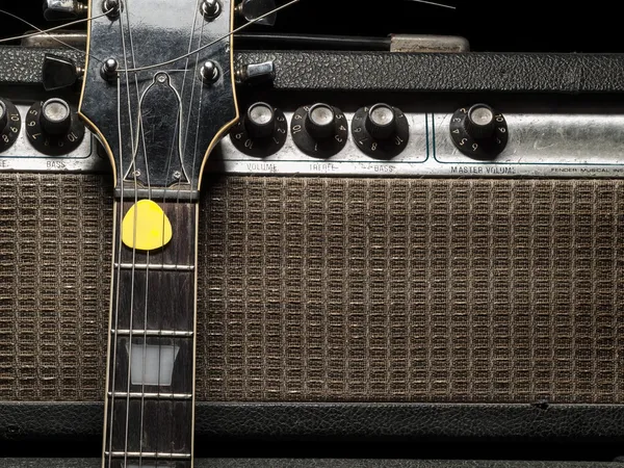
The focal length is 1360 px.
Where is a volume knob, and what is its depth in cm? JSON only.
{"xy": [479, 131], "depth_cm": 72.2}
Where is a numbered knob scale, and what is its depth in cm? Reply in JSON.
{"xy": [54, 127], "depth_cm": 70.8}
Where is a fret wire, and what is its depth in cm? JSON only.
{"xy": [148, 455], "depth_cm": 67.7}
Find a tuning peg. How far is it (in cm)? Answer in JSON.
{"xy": [59, 72], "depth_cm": 69.2}
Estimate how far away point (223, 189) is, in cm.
72.1
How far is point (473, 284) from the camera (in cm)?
72.3
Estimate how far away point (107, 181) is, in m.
0.718
